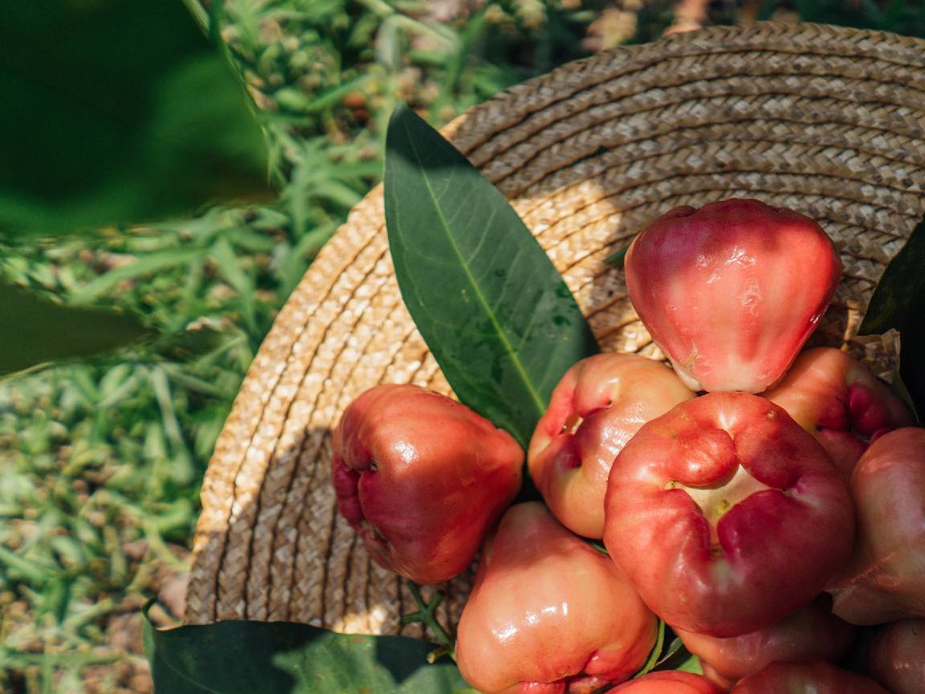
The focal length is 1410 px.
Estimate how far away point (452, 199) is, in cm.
37.6
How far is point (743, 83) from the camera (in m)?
0.415
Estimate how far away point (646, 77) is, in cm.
42.2
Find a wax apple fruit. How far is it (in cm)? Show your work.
Position in the image: (727, 516)
Opposite edges: (611, 475), (848, 553)
Size in the image = √((848 - 611)² + (553 - 475)²) = 250 px
Actual size ≈ 5.5 cm
Depth = focal length × actual size / size in the image = 1410 × 5.5 / 250 = 31.0 cm
